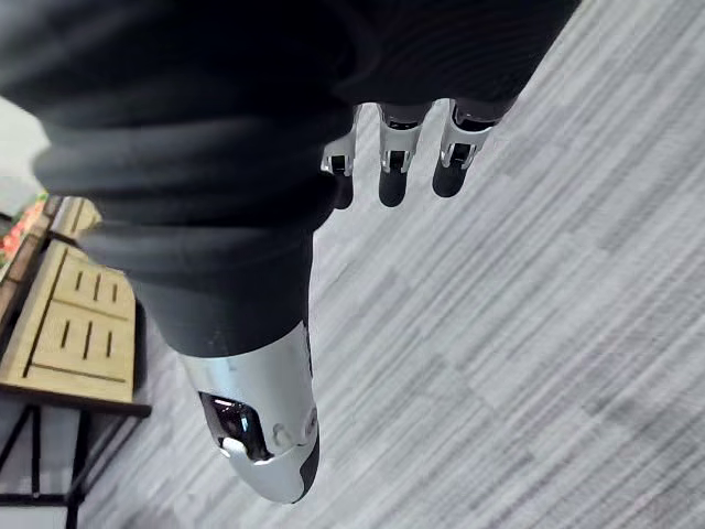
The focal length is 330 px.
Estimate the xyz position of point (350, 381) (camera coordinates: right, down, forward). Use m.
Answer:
(0.019, 0.261, 0.828)

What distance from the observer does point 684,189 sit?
54.8 centimetres

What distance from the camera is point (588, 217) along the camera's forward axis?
0.630m

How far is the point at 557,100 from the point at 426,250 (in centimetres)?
45.6

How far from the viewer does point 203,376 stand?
0.273ft

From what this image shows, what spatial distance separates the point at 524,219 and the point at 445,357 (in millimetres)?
340

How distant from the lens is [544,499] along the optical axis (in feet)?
1.658

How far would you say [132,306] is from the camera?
2.014 metres

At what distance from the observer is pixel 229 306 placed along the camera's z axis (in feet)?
0.232

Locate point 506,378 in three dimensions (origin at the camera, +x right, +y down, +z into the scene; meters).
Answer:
(0.298, 0.186, 0.609)

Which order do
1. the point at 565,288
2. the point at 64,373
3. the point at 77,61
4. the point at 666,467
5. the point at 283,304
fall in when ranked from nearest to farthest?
the point at 77,61
the point at 283,304
the point at 666,467
the point at 565,288
the point at 64,373

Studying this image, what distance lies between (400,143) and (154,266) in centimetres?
14.1

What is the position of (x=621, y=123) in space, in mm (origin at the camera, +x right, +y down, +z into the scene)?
(557, -306, 659)

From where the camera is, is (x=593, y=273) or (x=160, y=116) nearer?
(x=160, y=116)

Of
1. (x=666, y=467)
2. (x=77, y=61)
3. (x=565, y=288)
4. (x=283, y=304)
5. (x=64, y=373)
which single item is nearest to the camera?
(x=77, y=61)

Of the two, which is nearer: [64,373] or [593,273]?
[593,273]

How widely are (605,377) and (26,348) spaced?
6.245 feet

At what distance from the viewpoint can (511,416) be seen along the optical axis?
1.899ft

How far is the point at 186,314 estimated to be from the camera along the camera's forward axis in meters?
0.071

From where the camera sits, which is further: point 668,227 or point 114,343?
point 114,343

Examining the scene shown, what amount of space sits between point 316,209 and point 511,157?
87.7cm

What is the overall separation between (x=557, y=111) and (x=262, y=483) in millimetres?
947

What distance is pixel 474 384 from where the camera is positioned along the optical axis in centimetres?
64.0
